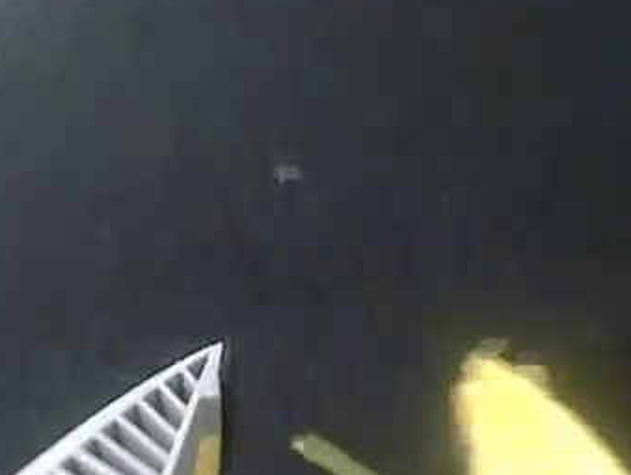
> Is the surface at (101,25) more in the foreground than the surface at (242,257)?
Nope.
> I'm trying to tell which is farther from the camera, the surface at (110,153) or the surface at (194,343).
The surface at (110,153).
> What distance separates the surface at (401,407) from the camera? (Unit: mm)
Roughly 251 millimetres.
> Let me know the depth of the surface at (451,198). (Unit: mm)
Roughly 284 millimetres.
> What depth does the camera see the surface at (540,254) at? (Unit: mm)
Roughly 265 millimetres.
